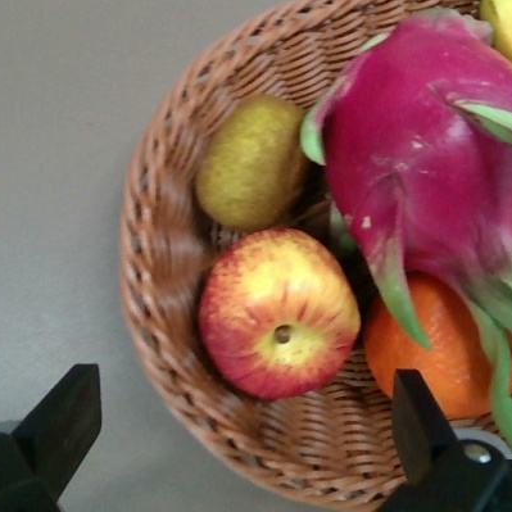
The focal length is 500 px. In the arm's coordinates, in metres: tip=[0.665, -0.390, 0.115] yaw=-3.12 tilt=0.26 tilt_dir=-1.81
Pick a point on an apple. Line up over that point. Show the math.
Apple: at (279, 316)
Going straight down, the gripper lands at: (247, 376)
Gap right in the image ~ 0.013 m
Gap up in the image ~ 0.025 m
Image right, in the arm's axes = (cos(yaw), sin(yaw)) = (cos(-3.12), sin(-3.12)) = (-1.000, -0.022)
Image up, in the arm's axes = (-sin(yaw), cos(yaw)) = (0.022, -1.000)
Move = gap right * image right + gap up * image up = 0.013 * (-1.000, -0.022) + 0.025 * (0.022, -1.000) = (-0.012, -0.025) m
Target = tip + move = (0.665, -0.390) + (-0.012, -0.025) = (0.653, -0.415) m
Distance to move = sqrt((-0.012)**2 + (-0.025)**2) = 0.028 m
Lined up before the move (within 0.02 m)? 0.028 >= 0.02, so no
